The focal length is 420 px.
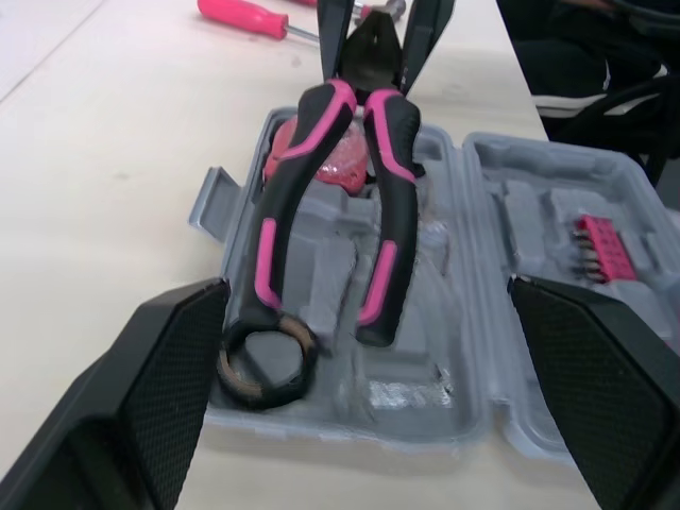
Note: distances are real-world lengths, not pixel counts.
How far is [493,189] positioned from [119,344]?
23.8cm

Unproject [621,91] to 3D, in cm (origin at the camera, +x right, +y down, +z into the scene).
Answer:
(57.9, -33.3, 83.3)

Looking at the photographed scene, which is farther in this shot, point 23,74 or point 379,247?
point 23,74

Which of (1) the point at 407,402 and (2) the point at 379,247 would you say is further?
(1) the point at 407,402

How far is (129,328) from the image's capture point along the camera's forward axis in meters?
0.07

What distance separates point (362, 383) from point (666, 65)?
105.4 centimetres

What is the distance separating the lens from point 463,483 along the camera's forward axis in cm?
16.3

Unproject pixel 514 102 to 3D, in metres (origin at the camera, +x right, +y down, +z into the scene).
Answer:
(0.150, -0.129, 0.347)

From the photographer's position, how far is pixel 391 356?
18.5 centimetres

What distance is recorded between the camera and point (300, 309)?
0.20 meters

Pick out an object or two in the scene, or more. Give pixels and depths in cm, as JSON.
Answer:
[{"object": "case tray", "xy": [446, 393], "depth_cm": 17.7}, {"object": "pink-handled screwdriver", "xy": [244, 16], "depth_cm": 37.8}, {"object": "black tape roll", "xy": [266, 368], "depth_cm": 17.6}]

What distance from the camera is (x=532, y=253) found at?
22.0 cm

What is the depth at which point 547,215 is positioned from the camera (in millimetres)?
251

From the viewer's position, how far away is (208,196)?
20.2 cm

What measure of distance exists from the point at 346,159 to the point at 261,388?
0.14 meters

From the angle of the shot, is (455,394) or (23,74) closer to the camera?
(455,394)

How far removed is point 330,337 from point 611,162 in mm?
228

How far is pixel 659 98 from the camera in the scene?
2.753 feet
